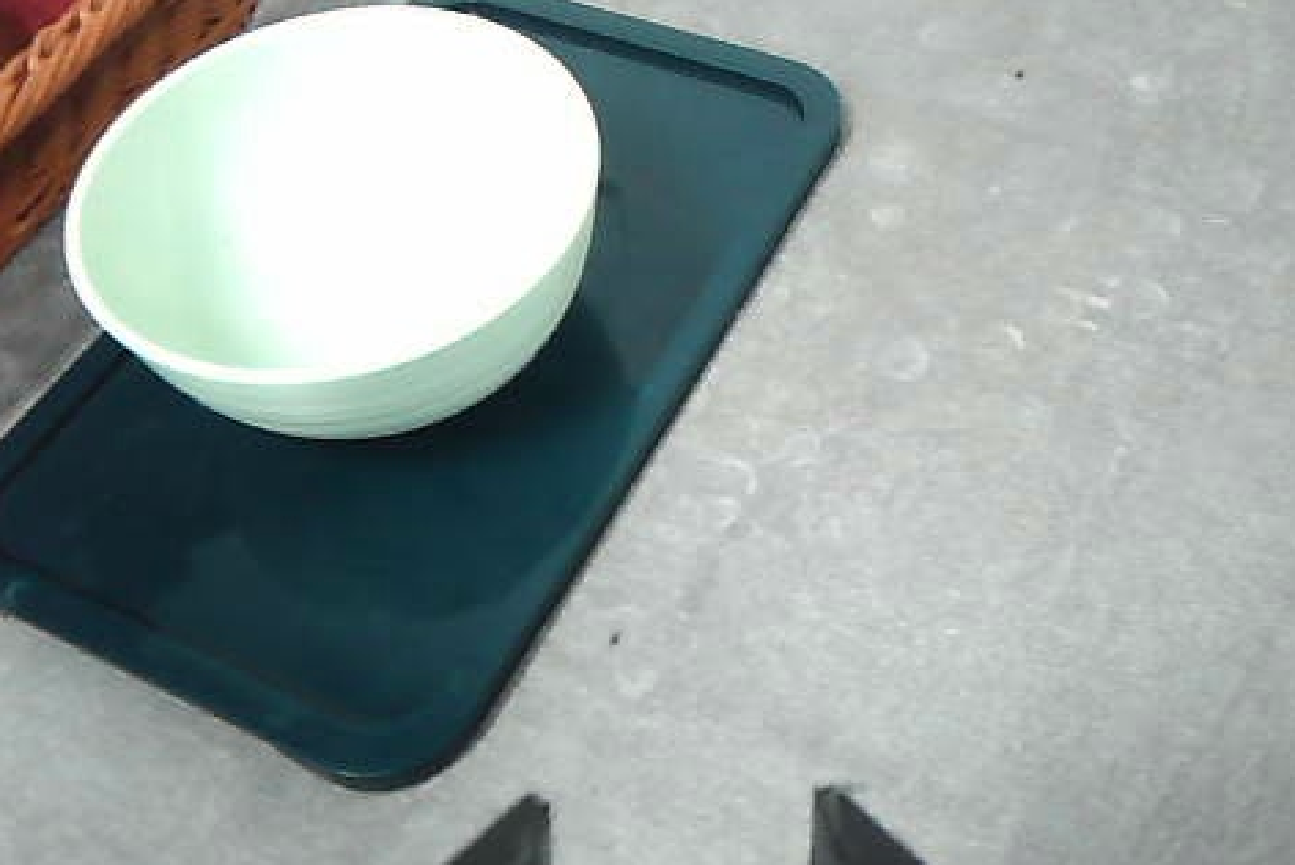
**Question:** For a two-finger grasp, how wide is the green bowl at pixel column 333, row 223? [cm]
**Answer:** 12.7 cm

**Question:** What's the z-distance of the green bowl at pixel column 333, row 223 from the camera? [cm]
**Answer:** 36.2 cm

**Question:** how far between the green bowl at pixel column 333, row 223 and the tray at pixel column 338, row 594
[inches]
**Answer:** 4.6 in

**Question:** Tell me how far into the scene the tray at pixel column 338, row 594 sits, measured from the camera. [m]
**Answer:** 0.315 m

